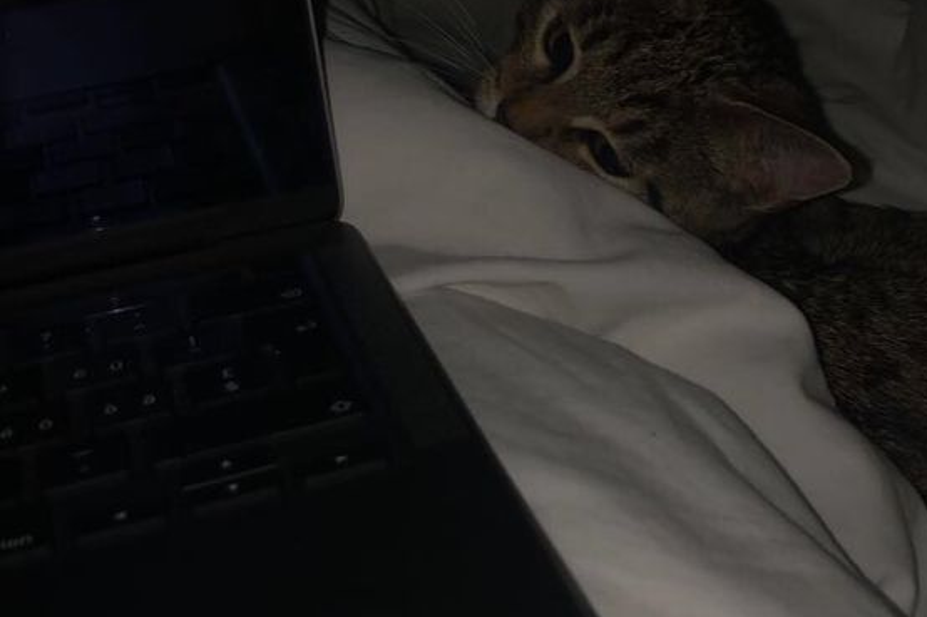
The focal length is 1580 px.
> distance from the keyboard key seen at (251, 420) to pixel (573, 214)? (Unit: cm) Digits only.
8.7
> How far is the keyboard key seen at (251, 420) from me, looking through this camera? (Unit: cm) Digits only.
29.1
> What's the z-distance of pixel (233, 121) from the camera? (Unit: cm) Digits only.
32.7
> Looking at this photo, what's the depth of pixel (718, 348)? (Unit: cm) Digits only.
32.7
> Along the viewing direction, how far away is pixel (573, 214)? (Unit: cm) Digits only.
34.1
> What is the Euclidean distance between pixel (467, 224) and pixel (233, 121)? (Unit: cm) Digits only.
5.5
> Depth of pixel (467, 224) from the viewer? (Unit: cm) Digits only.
34.4
